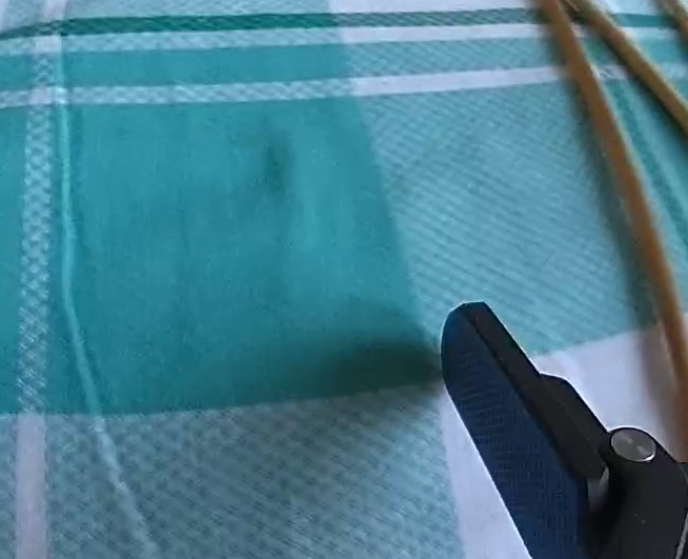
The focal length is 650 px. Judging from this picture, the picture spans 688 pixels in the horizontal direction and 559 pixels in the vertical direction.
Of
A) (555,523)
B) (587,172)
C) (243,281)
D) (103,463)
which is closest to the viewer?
(555,523)

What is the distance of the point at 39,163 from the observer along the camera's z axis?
0.419ft

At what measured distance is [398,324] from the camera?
13.0cm

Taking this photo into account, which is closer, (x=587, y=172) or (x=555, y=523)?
(x=555, y=523)

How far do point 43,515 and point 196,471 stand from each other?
2.8 centimetres

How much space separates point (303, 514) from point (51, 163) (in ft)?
0.29

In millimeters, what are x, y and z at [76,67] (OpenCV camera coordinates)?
(-64, -50, 140)

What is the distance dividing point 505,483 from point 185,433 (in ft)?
0.18

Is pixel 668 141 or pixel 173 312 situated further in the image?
pixel 668 141

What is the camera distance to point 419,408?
0.12 m

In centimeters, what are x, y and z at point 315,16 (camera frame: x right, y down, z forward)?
(-0.6, -6.8, 16.1)

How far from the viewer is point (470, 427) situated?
0.374ft

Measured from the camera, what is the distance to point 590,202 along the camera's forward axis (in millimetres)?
153

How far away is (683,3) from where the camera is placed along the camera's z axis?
0.20 m

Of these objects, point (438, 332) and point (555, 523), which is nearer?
point (555, 523)

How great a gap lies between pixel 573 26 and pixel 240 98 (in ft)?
0.35

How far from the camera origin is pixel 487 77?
164mm

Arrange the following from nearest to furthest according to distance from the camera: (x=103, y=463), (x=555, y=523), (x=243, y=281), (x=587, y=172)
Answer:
(x=555, y=523) → (x=103, y=463) → (x=243, y=281) → (x=587, y=172)

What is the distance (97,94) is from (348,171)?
0.200ft

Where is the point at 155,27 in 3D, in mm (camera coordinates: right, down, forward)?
(-47, -63, 150)

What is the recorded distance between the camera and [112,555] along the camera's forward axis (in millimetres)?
101

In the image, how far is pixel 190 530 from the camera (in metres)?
0.11

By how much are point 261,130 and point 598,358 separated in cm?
9.2
